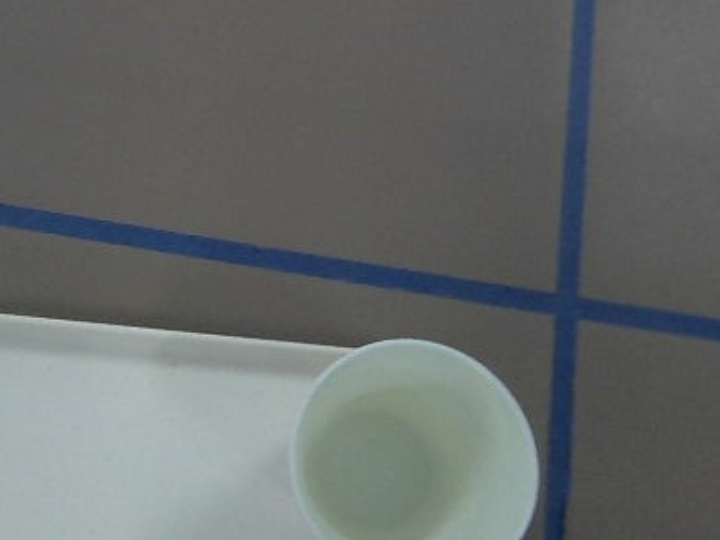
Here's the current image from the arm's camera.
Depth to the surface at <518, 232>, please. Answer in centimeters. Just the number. 38.5
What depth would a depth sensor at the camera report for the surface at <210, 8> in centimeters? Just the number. 39.3
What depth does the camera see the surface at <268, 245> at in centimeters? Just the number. 36.8
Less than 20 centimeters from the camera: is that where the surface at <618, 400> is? No
